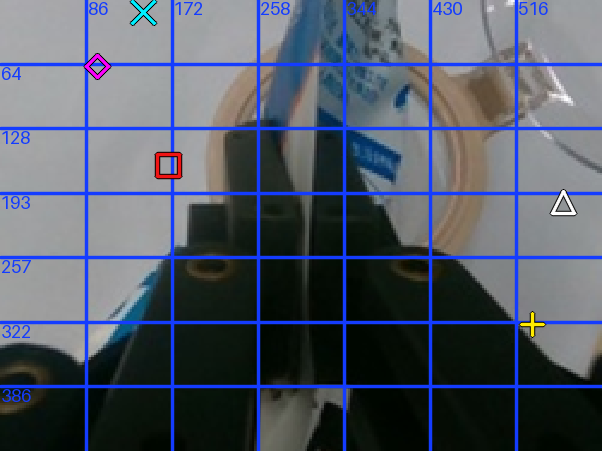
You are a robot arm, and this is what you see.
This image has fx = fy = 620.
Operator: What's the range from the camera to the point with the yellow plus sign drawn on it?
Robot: Close to 279 millimeters.
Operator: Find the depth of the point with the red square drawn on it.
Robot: Roughly 263 millimeters.
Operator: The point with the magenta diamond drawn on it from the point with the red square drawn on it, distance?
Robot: It's about 56 millimeters.
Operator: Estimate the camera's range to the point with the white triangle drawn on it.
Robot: Around 287 millimeters.
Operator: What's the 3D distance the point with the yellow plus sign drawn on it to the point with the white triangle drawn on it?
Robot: Looks like 56 millimeters.
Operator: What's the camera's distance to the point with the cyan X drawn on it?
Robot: 268 millimeters or so.
